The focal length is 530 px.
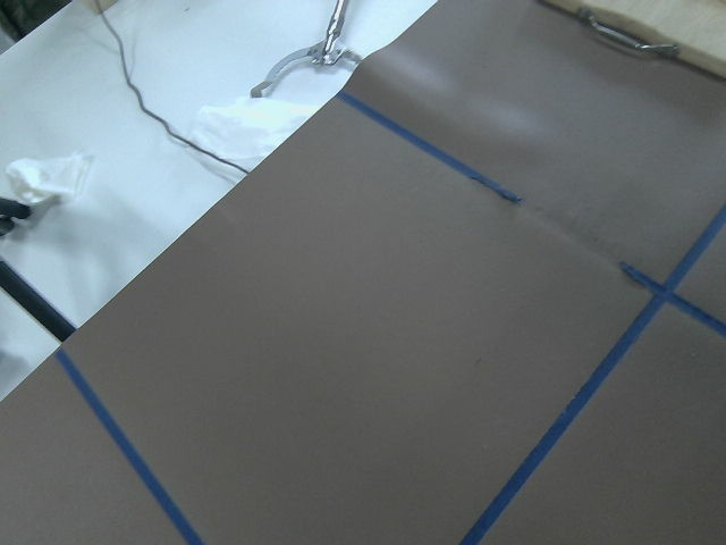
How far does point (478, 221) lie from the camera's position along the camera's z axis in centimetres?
50.4

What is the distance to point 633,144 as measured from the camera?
0.51m

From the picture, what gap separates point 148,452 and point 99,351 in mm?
121

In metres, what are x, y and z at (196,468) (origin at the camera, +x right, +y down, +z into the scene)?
(-0.144, 0.167, 0.456)

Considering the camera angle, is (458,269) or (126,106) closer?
(458,269)

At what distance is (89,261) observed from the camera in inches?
28.41

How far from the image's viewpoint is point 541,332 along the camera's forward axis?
17.67 inches

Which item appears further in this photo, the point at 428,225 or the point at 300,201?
the point at 300,201

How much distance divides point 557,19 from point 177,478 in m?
0.61

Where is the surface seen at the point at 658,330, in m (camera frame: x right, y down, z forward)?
(0.242, 0.045, 0.432)

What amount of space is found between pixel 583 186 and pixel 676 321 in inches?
5.79

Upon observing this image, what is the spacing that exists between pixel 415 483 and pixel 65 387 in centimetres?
35.0

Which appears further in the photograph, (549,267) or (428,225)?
(428,225)

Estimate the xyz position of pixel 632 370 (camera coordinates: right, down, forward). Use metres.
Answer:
(0.215, 0.076, 0.422)

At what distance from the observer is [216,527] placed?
1.420 ft

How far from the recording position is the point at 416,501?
0.41 m

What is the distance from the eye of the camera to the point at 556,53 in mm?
570

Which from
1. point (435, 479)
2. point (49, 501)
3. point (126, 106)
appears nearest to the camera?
point (435, 479)

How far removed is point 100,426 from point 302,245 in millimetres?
253

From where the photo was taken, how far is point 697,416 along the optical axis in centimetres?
40.0

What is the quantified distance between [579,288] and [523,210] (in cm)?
9.1

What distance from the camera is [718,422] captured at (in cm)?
39.6

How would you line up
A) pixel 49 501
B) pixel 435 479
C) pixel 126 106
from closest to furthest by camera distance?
pixel 435 479
pixel 49 501
pixel 126 106
